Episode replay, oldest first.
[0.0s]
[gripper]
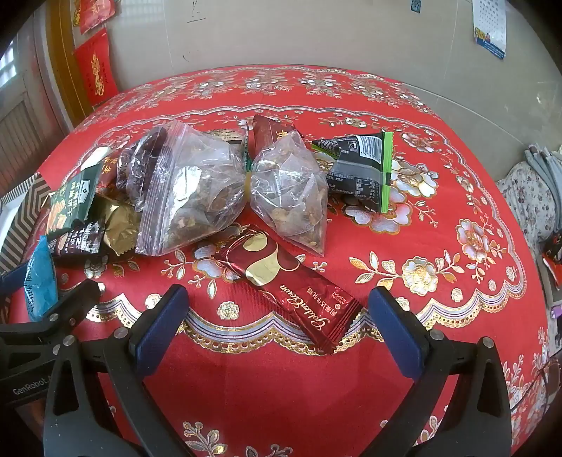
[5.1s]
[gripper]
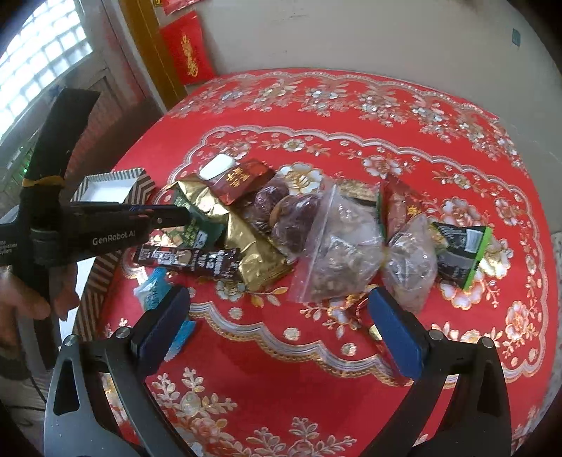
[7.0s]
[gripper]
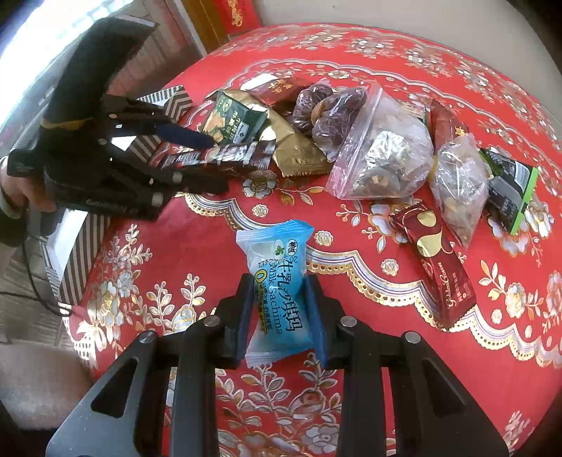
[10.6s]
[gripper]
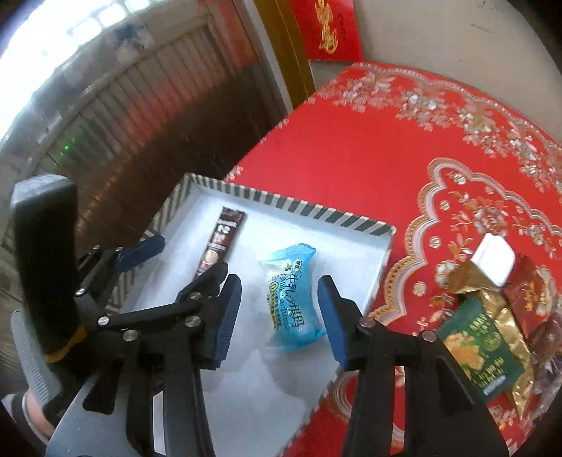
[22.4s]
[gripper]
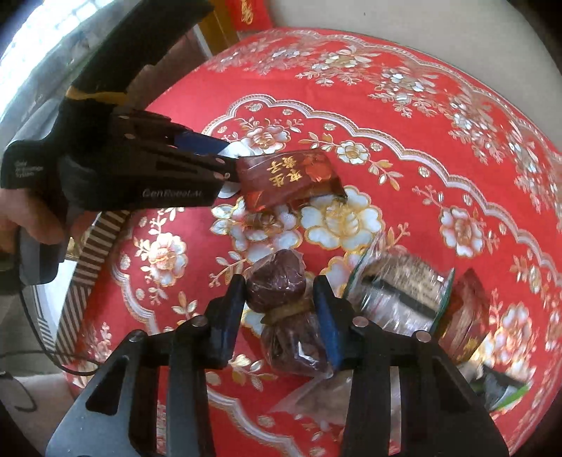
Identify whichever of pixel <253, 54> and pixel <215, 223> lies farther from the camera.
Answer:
Pixel <253, 54>.
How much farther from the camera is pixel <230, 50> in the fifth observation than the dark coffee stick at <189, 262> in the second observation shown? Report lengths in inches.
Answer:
6.3 in.
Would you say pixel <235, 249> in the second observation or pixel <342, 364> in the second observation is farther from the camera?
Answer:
Pixel <235, 249> in the second observation.
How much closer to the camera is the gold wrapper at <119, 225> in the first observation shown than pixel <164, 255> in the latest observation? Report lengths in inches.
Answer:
2.5 in.
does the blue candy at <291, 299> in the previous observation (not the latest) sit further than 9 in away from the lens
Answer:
Nope.
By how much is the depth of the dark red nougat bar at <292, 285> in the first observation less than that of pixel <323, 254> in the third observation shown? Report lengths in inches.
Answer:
1.1 in.
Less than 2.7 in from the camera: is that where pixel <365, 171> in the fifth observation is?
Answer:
Nope.
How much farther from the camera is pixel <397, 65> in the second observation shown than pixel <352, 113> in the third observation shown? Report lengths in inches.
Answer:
8.6 in.
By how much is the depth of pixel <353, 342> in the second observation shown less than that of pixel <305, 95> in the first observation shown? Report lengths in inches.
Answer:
5.4 in.
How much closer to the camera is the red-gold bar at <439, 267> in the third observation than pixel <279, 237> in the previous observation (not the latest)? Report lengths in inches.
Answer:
3.7 in.
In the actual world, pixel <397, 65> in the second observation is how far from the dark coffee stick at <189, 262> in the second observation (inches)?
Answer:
About 22.9 in.
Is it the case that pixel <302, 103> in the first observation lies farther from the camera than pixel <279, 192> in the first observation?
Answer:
Yep.
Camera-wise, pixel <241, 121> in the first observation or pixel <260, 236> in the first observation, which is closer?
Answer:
Pixel <260, 236> in the first observation.
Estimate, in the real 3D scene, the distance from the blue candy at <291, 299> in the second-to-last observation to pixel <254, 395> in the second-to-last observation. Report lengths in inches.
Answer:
About 3.5 in.
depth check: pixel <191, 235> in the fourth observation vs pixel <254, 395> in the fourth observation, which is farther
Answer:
Pixel <191, 235> in the fourth observation.
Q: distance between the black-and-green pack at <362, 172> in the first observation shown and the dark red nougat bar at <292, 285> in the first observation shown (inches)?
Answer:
About 3.4 in.
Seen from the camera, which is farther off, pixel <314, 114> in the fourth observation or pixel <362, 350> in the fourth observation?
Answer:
Pixel <314, 114> in the fourth observation.
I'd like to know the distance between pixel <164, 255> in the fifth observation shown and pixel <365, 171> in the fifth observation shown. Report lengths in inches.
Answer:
About 7.4 in.
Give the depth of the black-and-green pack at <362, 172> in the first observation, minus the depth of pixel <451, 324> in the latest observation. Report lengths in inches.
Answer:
1.7 in.
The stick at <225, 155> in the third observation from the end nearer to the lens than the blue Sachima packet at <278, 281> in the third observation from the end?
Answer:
Nope.
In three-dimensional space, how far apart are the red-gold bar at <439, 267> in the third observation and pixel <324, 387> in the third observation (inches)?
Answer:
About 3.9 in.
